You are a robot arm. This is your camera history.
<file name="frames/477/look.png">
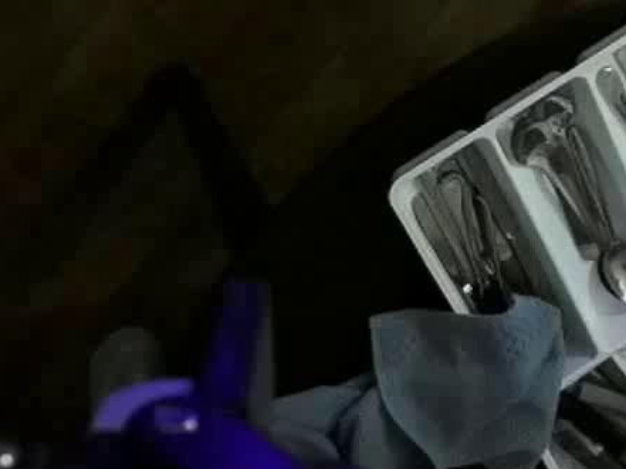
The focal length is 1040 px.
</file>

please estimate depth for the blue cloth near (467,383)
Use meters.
0.871
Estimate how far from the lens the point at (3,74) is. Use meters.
1.298
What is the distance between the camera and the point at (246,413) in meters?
0.126
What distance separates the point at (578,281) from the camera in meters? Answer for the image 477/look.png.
0.856
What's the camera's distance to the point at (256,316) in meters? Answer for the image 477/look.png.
0.143
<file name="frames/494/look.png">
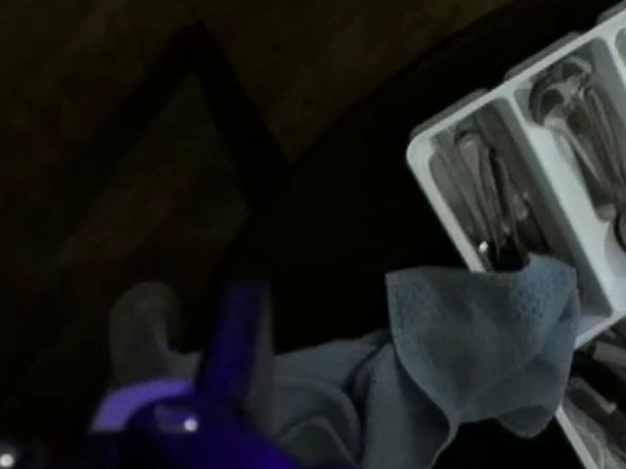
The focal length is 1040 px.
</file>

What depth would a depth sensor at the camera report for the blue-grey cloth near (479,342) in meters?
0.882
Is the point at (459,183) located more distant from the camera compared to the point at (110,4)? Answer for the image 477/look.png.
no
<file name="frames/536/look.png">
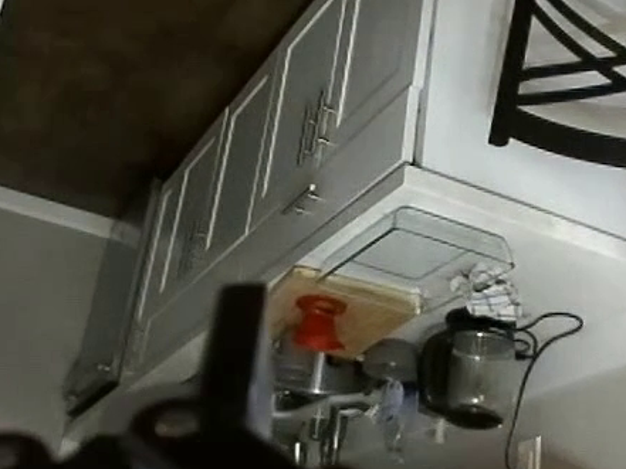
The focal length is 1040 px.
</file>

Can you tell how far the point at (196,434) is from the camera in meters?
0.114
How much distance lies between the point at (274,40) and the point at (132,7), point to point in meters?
0.398
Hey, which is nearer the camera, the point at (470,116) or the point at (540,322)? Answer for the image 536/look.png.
point at (470,116)
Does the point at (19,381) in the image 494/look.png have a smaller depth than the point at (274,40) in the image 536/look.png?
yes
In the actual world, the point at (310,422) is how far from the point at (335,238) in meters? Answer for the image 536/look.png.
1.441
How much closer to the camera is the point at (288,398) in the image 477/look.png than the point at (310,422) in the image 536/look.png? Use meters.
2.493
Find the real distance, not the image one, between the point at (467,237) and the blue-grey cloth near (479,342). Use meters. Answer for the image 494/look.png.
0.102
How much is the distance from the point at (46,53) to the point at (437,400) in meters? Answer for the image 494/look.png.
0.717
